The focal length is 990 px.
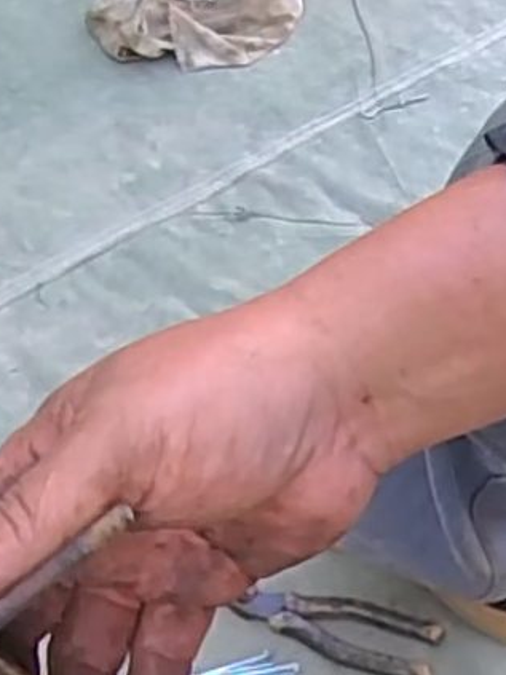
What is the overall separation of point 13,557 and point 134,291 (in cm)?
71.2

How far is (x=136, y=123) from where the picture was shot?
3.734 feet

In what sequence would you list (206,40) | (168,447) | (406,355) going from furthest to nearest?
1. (206,40)
2. (406,355)
3. (168,447)

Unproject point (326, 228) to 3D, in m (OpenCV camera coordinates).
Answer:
(0.076, -0.113, 1.017)

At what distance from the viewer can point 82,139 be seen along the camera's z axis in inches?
43.94

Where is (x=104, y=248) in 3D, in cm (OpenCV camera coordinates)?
(-14.6, -8.8, 97.5)

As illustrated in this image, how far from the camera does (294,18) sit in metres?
1.214

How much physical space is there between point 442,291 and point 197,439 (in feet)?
0.267

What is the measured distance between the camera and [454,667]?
72.6cm

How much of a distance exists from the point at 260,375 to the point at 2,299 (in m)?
0.739

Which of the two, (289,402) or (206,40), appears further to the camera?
(206,40)

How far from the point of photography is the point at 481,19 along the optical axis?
1209mm

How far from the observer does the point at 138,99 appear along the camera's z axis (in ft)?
3.786

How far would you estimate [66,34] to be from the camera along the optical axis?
1221 mm

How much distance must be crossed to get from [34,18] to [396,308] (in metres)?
1.100

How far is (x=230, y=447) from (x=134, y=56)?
976 mm

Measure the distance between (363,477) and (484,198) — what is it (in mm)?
88

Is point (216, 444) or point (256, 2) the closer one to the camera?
point (216, 444)

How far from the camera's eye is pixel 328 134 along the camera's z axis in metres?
1.084

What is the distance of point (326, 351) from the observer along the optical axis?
0.866 ft

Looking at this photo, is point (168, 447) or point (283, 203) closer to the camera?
point (168, 447)

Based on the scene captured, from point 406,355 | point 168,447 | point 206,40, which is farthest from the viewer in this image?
point 206,40

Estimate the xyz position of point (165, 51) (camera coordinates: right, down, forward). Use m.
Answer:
(-0.104, -0.338, 1.146)
